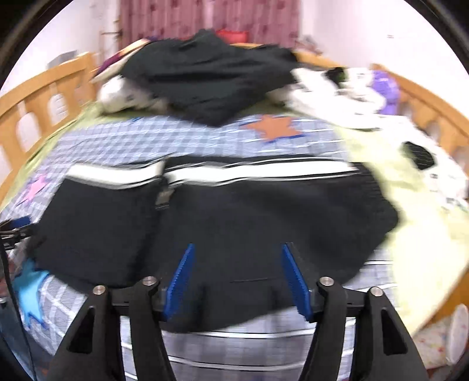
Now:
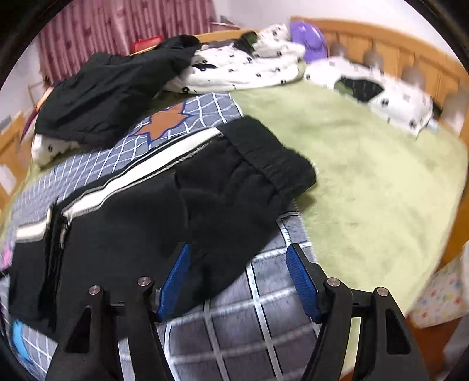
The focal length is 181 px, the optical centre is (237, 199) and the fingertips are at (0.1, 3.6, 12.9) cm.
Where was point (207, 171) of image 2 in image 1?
[348, 196]
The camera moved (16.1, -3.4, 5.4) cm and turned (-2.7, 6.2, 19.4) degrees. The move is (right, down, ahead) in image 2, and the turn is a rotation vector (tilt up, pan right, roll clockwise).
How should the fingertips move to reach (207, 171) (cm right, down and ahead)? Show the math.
Same point in image 1: (348, 196)
Lens distortion: too large to triangulate
Depth by eye ≈ 18.8 cm
Right of the camera = (x - centre x) * depth / focal length = (207 - 237) * 18.8 / 181 = -3.1 cm
Down from the camera = (y - centre y) * depth / focal length = (171 - 199) * 18.8 / 181 = -2.9 cm
From the fingertips = (right, down, depth) - fingertips = (-3.1, -2.9, 18.8) - (0.1, 3.6, 12.9) = (-3.2, -6.5, 5.9) cm
If I closed now, would that point be between the fingertips? no
